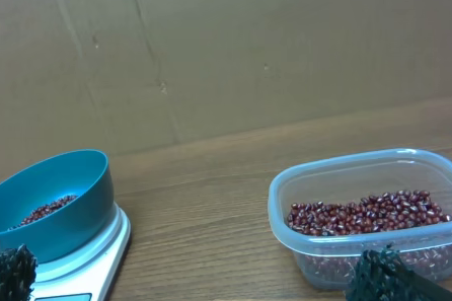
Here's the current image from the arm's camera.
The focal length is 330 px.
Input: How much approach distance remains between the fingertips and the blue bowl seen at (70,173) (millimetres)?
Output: 334
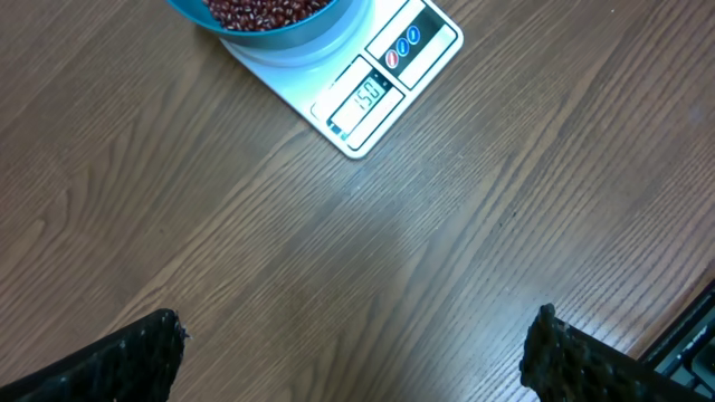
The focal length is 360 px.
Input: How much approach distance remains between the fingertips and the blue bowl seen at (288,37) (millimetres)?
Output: 219
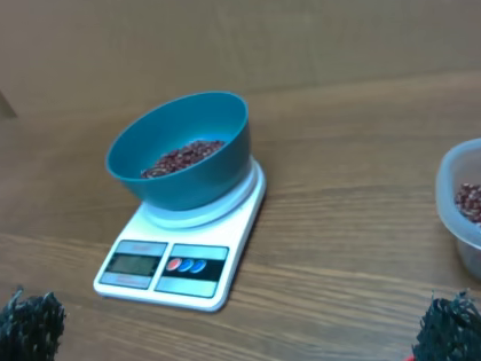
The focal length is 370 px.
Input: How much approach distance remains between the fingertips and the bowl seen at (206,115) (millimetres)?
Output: 400
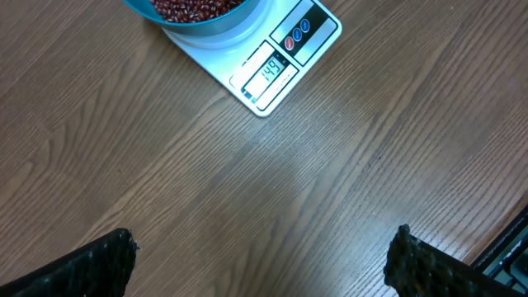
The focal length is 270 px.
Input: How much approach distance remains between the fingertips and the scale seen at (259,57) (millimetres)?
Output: 266
